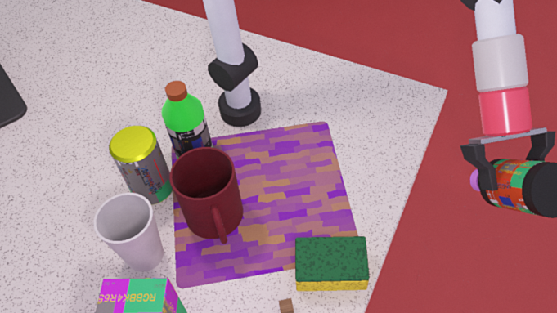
The block at (286, 307) — depth?

The camera is 69.9 cm from the block at (286, 307).

The bottle at (185, 119) — depth?

The camera is 77.6 cm from the bottle at (185, 119).

The can at (141, 163) — depth?

The camera is 73.8 cm from the can at (141, 163).

Point (168, 152) — depth?

The camera is 88.7 cm from point (168, 152).

Point (144, 160) — depth?

The camera is 73.8 cm from point (144, 160).

Point (100, 212) — depth?

The camera is 69.7 cm from point (100, 212).

